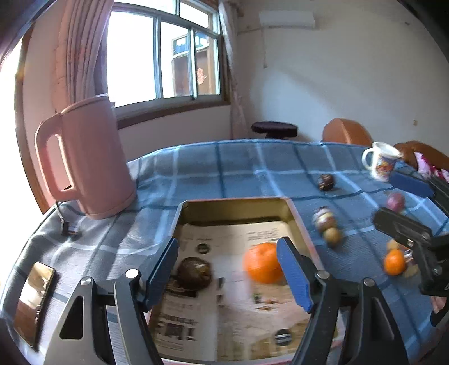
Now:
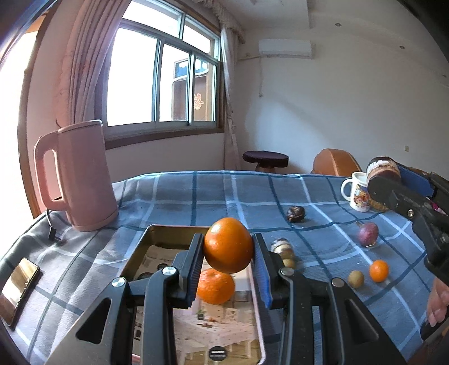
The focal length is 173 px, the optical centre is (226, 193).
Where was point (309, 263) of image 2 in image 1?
[349, 232]
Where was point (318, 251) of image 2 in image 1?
[354, 219]
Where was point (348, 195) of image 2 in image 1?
[369, 164]
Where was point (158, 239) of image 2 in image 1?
[192, 216]
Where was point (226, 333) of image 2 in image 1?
[287, 314]
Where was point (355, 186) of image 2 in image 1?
[378, 156]
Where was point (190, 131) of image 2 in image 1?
[195, 105]
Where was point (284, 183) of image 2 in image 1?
[309, 151]
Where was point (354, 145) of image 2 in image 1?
[362, 116]
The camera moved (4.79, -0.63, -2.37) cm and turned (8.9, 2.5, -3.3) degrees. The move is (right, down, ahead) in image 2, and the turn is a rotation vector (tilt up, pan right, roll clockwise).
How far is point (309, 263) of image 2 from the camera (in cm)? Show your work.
Match in image 1: (349, 232)
Lens distortion: too large to triangulate
Depth ≈ 23.4 cm
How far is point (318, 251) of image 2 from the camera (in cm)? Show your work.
Match in image 1: (354, 219)
Lens distortion: too large to triangulate
Depth ≈ 26.2 cm
